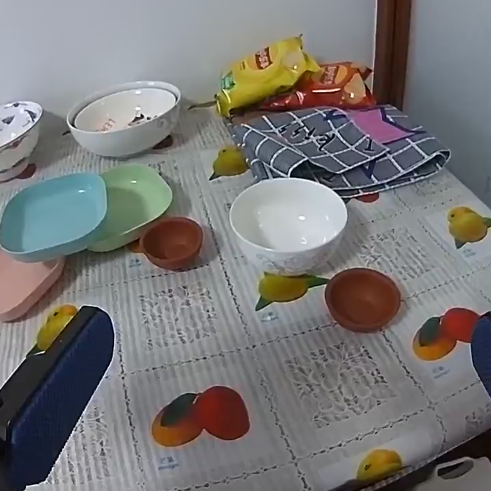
the white bowl at (286,223) aperture needed = 12.0 cm
distant one of the brown bowl at (362,298), the white bowl at (286,223) = The white bowl
